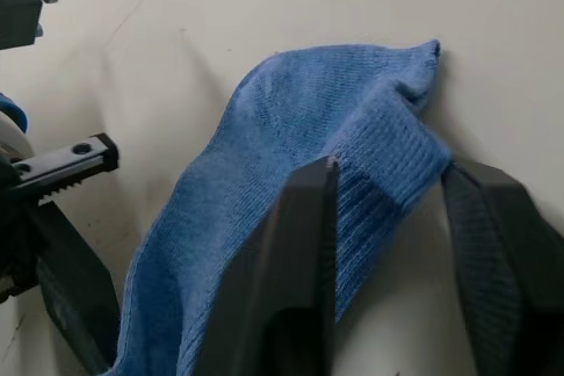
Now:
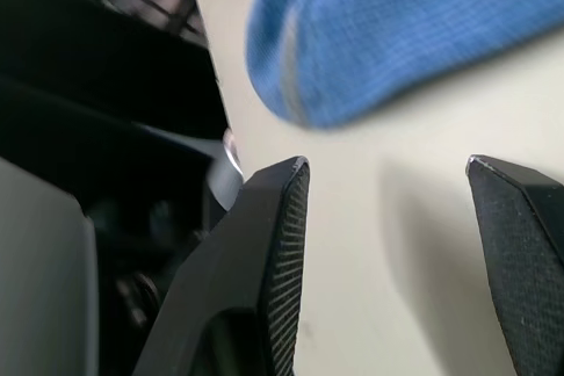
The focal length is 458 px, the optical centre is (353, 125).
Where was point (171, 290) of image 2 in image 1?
on the gripper
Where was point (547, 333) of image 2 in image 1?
on the gripper
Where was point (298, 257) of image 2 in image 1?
on the gripper
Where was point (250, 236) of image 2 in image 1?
on the gripper
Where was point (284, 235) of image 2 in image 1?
on the gripper
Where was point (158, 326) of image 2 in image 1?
on the gripper
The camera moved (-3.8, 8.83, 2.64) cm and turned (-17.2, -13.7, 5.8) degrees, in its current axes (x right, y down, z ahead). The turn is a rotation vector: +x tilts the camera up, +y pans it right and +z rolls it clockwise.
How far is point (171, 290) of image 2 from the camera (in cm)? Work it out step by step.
Match in image 1: it moves with the camera, so can't triangulate
Estimated depth ≈ 6.0 cm
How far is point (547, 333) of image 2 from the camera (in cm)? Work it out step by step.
Match in image 1: it moves with the camera, so can't triangulate
Estimated depth ≈ 6.4 cm
